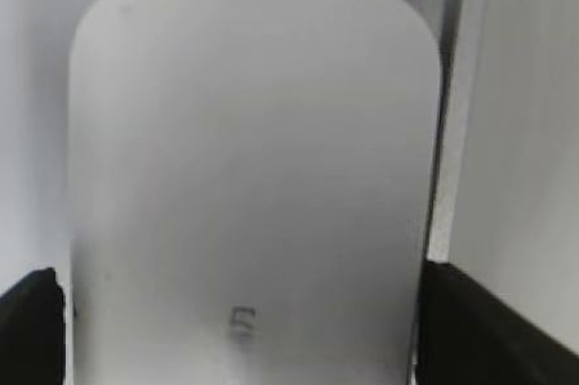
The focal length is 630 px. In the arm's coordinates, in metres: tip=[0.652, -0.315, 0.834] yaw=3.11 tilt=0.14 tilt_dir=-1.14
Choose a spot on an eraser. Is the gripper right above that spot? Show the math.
Eraser: pixel (254, 173)
Where the gripper would land: (238, 308)
Gap right in the image ~ 0.003 m
Gap up in the image ~ 0.029 m
Image right, in the arm's axes = (cos(yaw), sin(yaw)) = (cos(3.11), sin(3.11)) = (-1.000, 0.032)
Image up, in the arm's axes = (-sin(yaw), cos(yaw)) = (-0.032, -1.000)
Move = gap right * image right + gap up * image up = 0.003 * (-1.000, 0.032) + 0.029 * (-0.032, -1.000) = (-0.004, -0.029) m
Goal = tip + move = (0.652, -0.315) + (-0.004, -0.029) = (0.648, -0.344) m
Distance to move = sqrt((-0.004)**2 + (-0.029)**2) = 0.029 m
Lined up (within 0.02 m)? 0.029 >= 0.02, so no
